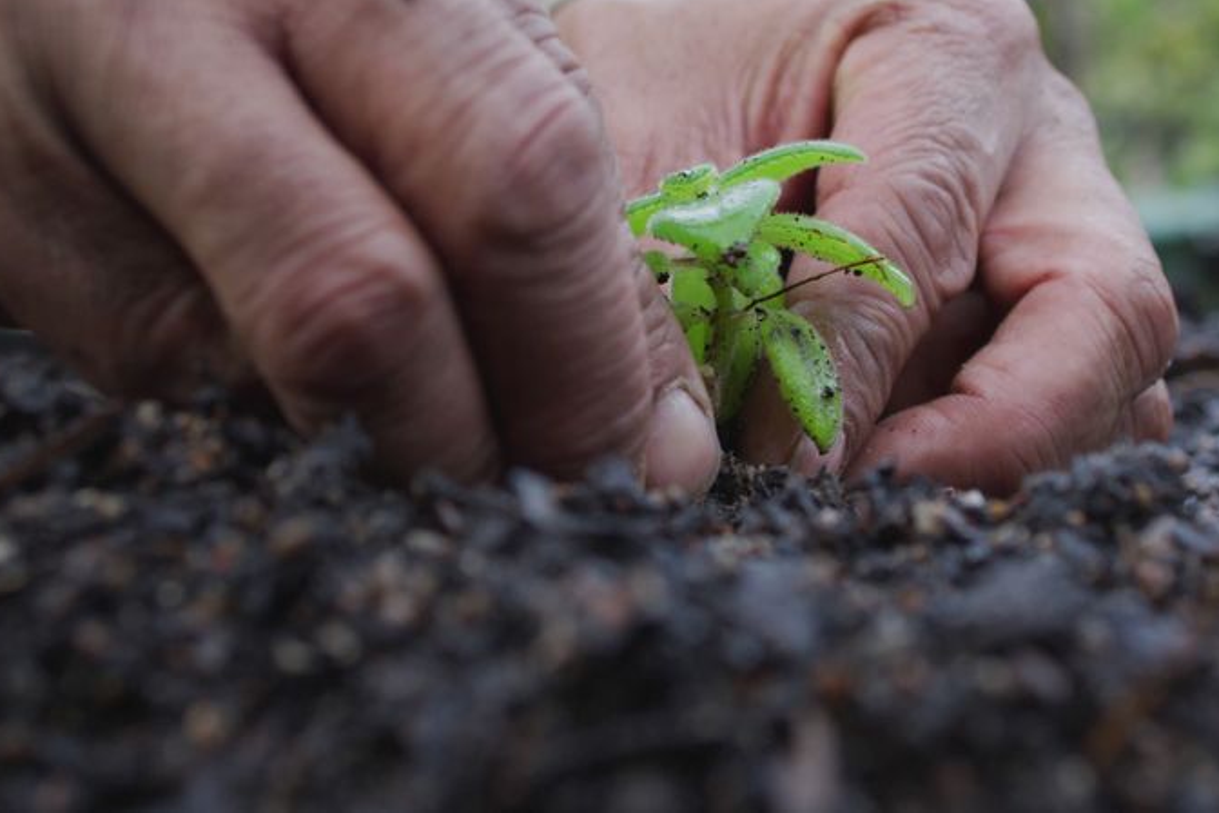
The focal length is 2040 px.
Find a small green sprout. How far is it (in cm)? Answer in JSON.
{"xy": [751, 278], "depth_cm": 29.1}
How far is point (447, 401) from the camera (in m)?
0.24
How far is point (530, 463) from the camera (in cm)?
25.9
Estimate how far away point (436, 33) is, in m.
0.23
